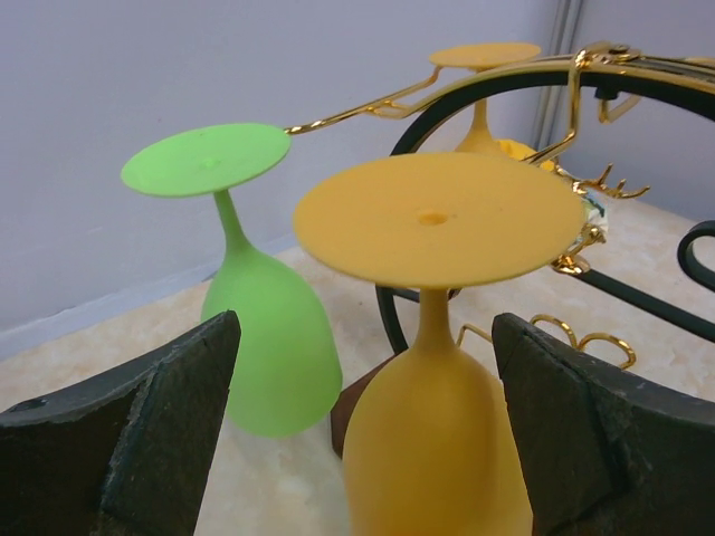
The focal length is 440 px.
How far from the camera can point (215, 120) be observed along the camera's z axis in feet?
1.588

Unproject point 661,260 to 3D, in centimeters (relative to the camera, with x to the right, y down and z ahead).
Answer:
(37.9, -1.0, 54.9)

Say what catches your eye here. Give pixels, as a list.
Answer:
- green inverted glass (268, 335)
- orange plastic wine glass (439, 218)

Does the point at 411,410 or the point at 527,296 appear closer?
the point at 411,410

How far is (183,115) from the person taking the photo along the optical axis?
463mm

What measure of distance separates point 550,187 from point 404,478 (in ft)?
0.324

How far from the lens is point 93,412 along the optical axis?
7.2 cm

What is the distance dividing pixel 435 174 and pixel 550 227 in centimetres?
4.2

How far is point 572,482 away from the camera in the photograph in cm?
9.2

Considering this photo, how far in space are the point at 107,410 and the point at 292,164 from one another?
518mm

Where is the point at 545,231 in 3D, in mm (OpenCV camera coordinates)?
(42, -9, 101)

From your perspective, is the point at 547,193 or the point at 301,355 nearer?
the point at 547,193

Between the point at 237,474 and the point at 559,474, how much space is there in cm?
29.7

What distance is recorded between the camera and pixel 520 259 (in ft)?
0.311

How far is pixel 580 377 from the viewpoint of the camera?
9.0 cm

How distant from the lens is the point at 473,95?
20.3cm

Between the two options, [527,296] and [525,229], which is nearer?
[525,229]

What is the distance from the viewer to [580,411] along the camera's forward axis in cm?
8.8
